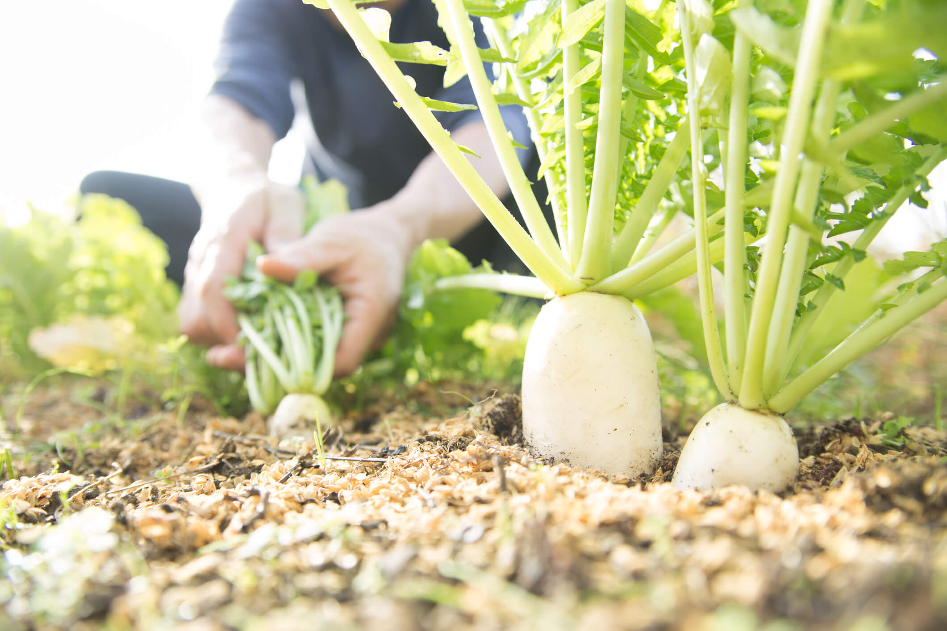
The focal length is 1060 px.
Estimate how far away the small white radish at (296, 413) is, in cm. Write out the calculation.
Edges: (269, 420), (332, 420)
Actual span ≈ 4.8 cm
Span in pixels = 332 - 269 = 63 px
Distance from the camera = focal length · actual span / span in pixels = 1060 · 4.8 / 63 = 80.8 cm
